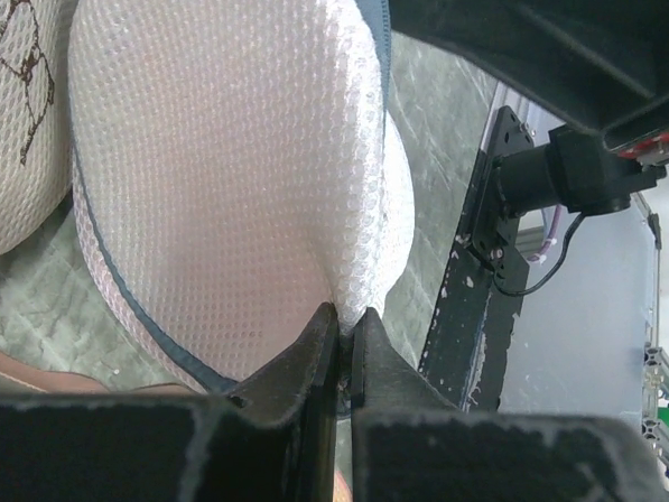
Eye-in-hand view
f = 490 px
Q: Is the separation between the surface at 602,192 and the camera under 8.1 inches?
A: no
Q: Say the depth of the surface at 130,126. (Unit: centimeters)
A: 16.9 centimeters
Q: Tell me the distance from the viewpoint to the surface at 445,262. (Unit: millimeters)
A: 430 millimeters
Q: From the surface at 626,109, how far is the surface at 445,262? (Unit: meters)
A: 0.298 meters
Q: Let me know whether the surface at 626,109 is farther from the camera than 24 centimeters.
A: no
